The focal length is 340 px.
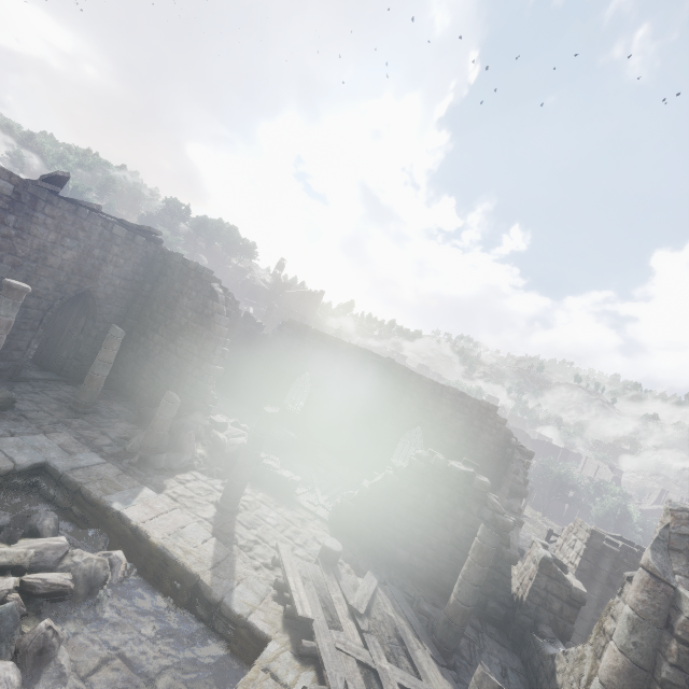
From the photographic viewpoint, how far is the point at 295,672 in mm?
6082

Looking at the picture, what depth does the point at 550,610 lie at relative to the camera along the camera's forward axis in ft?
33.2

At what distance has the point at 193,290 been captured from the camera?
51.3 feet

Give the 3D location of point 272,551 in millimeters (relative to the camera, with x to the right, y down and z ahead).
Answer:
(-1997, 5781, 9609)

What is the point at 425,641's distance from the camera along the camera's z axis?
837cm

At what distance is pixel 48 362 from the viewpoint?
14.7 m

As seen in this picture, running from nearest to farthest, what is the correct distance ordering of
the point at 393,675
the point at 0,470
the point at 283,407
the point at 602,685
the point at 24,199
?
the point at 602,685 → the point at 393,675 → the point at 0,470 → the point at 24,199 → the point at 283,407

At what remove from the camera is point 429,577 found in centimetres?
1136

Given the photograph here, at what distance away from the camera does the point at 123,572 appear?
713 centimetres

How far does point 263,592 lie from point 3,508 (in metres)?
5.84

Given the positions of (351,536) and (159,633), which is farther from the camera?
(351,536)

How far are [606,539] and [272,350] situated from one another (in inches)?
859

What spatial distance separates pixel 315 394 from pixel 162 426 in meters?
12.6

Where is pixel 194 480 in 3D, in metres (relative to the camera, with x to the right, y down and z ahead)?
(-4.97, 4.51, 11.40)

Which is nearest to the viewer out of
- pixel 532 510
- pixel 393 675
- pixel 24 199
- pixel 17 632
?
pixel 17 632

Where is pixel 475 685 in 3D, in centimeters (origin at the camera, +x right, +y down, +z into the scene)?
(204, 530, 536)

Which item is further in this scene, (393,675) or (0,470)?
(0,470)

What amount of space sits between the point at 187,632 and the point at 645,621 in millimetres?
8016

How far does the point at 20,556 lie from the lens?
19.3 ft

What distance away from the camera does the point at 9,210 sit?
1094cm

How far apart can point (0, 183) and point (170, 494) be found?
1069 centimetres

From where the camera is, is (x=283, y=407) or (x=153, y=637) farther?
(x=283, y=407)

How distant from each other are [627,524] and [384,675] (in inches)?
2119
